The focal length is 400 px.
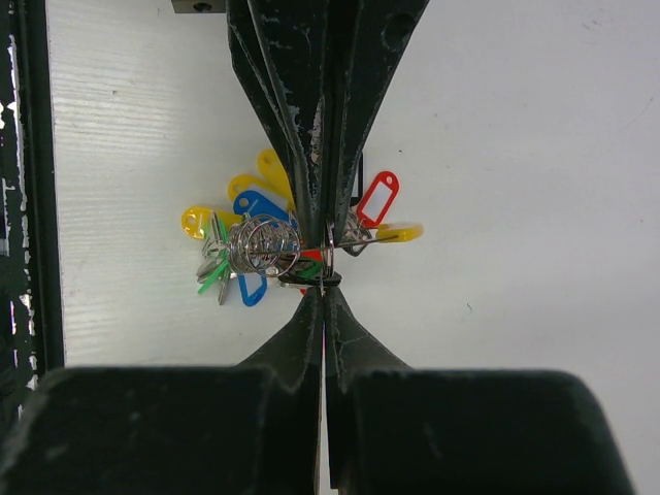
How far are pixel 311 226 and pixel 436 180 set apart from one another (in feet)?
0.717

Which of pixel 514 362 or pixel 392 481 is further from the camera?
pixel 514 362

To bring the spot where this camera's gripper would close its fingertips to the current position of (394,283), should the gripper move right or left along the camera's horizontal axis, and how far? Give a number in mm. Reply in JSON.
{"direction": "right", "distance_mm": 53}

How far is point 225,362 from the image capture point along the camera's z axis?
0.904 ft

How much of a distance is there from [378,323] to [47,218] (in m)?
0.234

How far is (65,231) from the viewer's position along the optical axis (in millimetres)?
236

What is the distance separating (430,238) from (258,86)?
22.1cm

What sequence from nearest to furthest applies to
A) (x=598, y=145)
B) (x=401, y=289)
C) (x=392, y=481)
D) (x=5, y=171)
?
(x=392, y=481) → (x=5, y=171) → (x=401, y=289) → (x=598, y=145)

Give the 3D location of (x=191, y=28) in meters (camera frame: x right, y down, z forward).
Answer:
(-0.088, -0.141, 0.254)

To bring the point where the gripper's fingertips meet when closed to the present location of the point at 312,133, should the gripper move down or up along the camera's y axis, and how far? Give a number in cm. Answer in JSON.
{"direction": "up", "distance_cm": 5.0}

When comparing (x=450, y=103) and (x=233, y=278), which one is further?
(x=450, y=103)

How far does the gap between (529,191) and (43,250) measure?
380 millimetres

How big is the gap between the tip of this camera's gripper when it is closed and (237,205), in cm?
13.9

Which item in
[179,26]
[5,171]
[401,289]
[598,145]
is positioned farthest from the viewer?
[598,145]

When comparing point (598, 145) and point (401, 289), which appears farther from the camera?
point (598, 145)

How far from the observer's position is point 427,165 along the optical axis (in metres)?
0.326

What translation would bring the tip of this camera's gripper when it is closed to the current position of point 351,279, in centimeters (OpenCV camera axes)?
(1.8, 0.7, 15.8)

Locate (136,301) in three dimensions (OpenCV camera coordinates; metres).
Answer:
(-0.122, 0.033, 0.253)

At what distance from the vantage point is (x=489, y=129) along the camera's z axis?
347 millimetres

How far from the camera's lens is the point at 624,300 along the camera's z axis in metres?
0.428

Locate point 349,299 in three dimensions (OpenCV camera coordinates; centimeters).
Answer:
(1.5, 3.9, 30.8)

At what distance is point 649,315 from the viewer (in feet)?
1.461

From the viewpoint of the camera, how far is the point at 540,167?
372 mm

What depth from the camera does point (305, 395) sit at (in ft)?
0.136

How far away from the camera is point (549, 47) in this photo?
1.206 ft

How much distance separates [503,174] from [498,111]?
0.055 meters

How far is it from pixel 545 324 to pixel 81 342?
38.7cm
